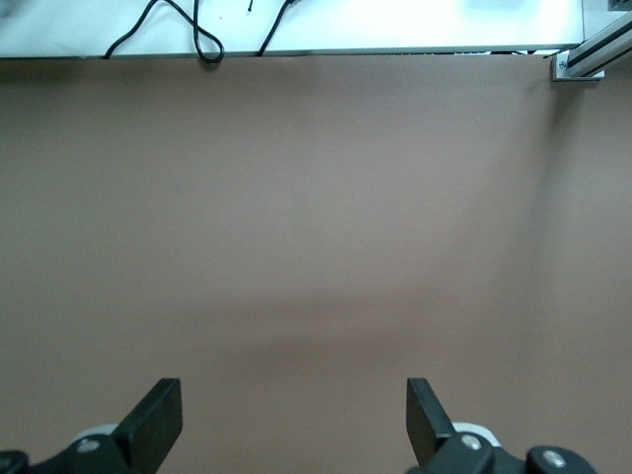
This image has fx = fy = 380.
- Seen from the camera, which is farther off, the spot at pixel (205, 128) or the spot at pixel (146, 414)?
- The spot at pixel (205, 128)
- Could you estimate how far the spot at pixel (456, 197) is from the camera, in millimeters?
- 593mm
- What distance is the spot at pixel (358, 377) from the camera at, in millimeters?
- 587mm
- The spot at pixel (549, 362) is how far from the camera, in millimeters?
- 604mm
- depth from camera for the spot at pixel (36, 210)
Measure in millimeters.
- 559mm
